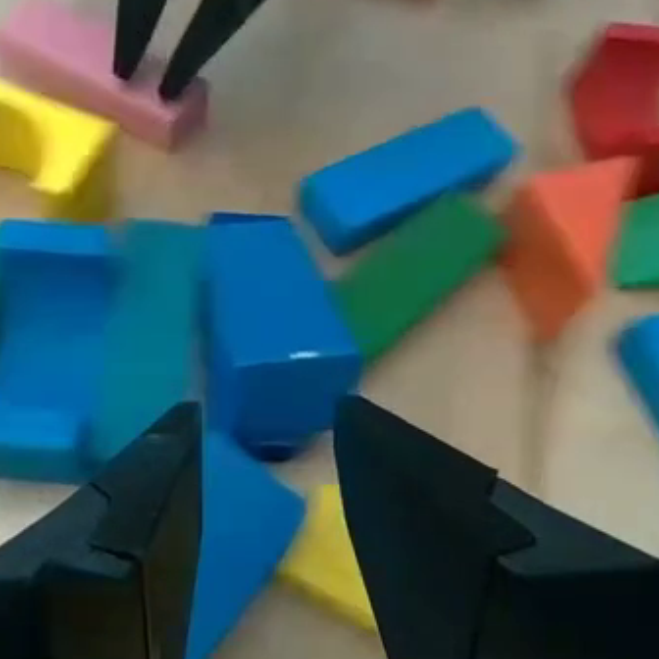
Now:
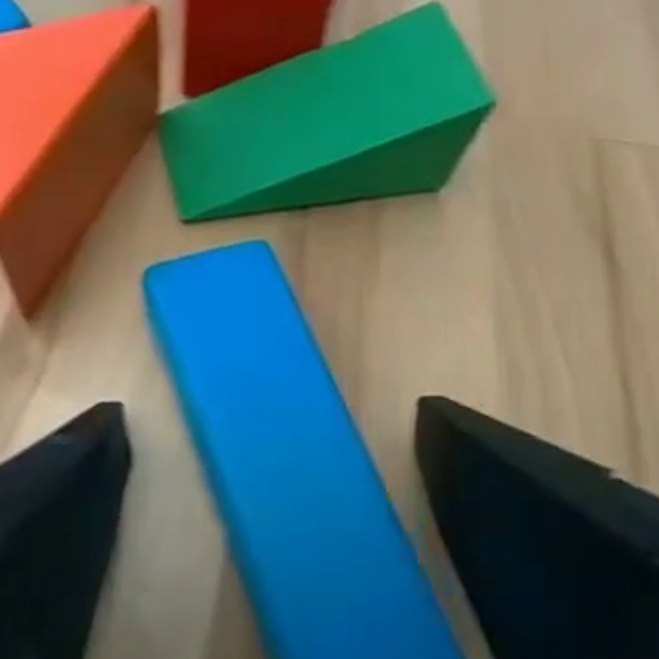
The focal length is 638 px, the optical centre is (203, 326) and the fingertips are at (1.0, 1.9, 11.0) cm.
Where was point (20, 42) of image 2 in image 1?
[579, 182]
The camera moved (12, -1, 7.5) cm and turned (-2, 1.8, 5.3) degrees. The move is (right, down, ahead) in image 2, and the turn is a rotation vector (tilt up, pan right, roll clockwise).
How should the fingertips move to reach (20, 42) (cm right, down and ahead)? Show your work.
In image 1: (579, 182)
Lens distortion: small
Without the rotation = (579, 182) rotated by (2, -1.8, -5.3) degrees = (540, 128)
Parallax in x = 540 - 20 = 520 px
Pixels from centre = 540 - 203 = 337 px
Depth = (focal length * move right - pixels from centre * move ahead) / parallax = (638 * 12 - 337 * 7.5) / 520 = (7656 - 2527.5) / 520 = 5128.5 / 520 = 9.9 cm
Right of the camera = (x - centre x) * depth / focal length = (20 - 203) * 9.9 / 638 = -2.8 cm
Down from the camera = (y - centre y) * depth / focal length = (42 - 326) * 9.9 / 638 = -4.4 cm
Offset = (right, down, depth) - fingertips = (-2.8, -4.4, 9.9) - (1.0, 1.9, 11.0) = (-3.8, -6.3, -1.1) cm
Would closing now pinch that exact spot? no
